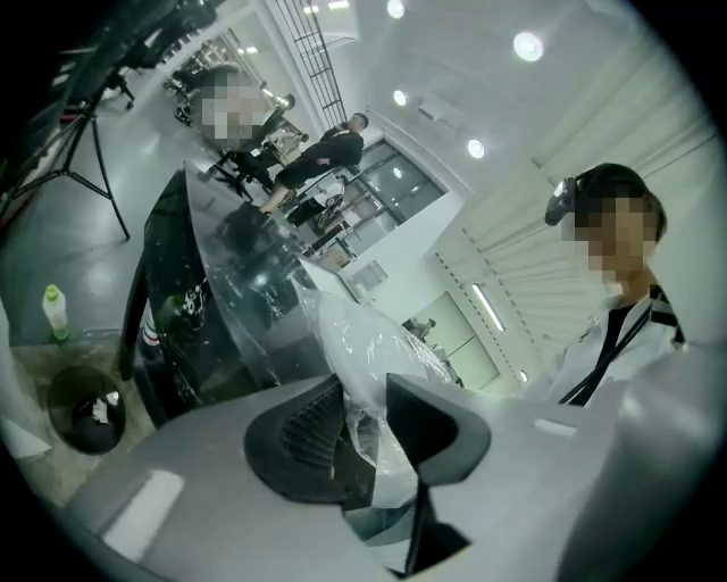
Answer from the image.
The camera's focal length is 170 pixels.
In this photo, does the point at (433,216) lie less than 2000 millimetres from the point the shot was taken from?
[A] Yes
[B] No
[B]
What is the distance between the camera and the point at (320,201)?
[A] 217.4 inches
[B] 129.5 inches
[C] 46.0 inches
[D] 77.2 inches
[B]
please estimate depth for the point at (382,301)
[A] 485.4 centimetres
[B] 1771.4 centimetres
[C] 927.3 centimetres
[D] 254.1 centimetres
[A]
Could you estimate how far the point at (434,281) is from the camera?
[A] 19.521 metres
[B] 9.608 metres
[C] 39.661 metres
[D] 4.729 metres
[D]
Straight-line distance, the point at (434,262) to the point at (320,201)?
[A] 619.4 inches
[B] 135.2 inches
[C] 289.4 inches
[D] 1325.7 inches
[B]
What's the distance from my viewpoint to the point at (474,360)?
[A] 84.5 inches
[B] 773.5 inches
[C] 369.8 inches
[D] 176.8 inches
[D]
